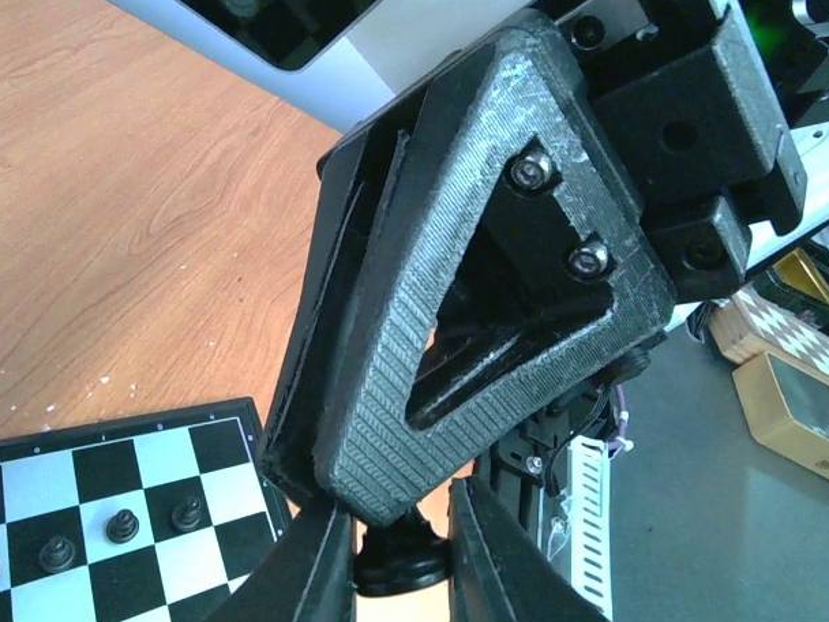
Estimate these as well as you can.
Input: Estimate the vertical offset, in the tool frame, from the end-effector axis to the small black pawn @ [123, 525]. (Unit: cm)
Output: 14.5 cm down
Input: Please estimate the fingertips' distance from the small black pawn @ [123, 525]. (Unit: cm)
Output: 24.6 cm
